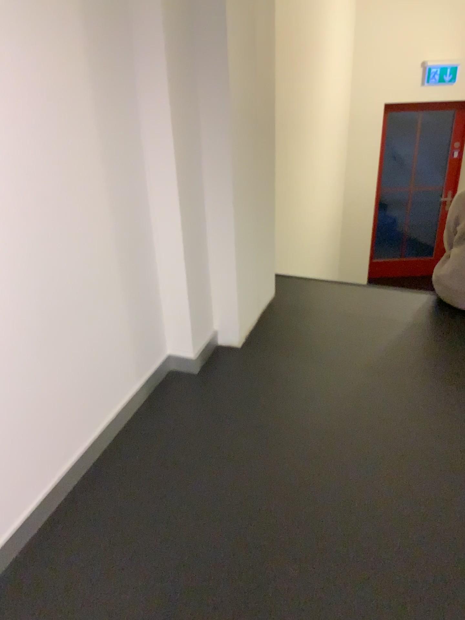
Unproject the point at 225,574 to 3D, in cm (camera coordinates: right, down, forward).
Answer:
(-2, 75, 144)

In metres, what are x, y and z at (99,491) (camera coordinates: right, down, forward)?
(-0.44, 0.62, 1.72)

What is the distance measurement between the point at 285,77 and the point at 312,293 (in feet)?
5.06

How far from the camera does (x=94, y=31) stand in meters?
1.54

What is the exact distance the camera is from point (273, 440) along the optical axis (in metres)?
1.92

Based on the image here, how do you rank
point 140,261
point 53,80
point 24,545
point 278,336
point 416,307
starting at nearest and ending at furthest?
point 53,80
point 24,545
point 140,261
point 278,336
point 416,307

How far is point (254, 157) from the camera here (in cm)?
236

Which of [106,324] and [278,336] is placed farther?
[278,336]

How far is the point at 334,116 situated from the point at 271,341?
2866mm

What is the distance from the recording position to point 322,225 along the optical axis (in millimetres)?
4688

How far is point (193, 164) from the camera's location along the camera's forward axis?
2.08 m

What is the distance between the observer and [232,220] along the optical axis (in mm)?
2191

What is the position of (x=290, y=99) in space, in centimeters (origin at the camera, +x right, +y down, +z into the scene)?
(43, -148, 378)

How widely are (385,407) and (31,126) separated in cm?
160

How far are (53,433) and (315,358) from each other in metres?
1.22

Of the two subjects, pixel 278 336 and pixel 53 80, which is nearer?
pixel 53 80

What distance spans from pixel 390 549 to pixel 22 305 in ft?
4.10

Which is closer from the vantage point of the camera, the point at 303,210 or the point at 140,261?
the point at 140,261

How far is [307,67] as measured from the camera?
386 centimetres

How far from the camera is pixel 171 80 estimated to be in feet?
5.90

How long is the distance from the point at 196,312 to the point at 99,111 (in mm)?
966

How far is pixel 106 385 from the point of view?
1889 millimetres

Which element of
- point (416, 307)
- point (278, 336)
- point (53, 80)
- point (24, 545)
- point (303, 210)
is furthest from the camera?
point (303, 210)
